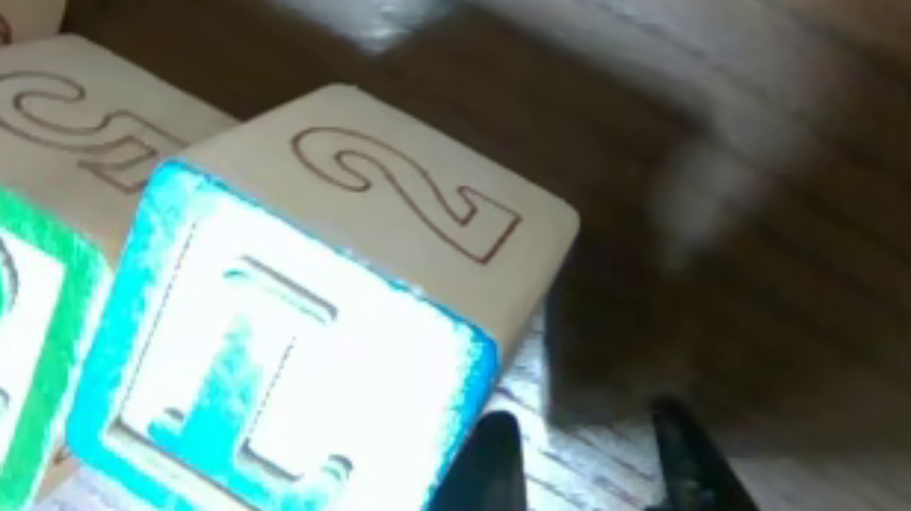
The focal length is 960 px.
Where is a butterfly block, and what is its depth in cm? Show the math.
Location: (344, 252)
Edge pixels: (135, 234), (470, 423)
Size in pixels = sqrt((470 - 135)^2 + (423 - 234)^2) = 385 px
Real size: about 2.9 cm
Distance = focal length * real size / size in pixels = 960 * 2.9 / 385 = 7.2 cm
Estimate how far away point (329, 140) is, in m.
0.09
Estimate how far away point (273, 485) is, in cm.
7.5
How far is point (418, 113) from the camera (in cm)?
9.9
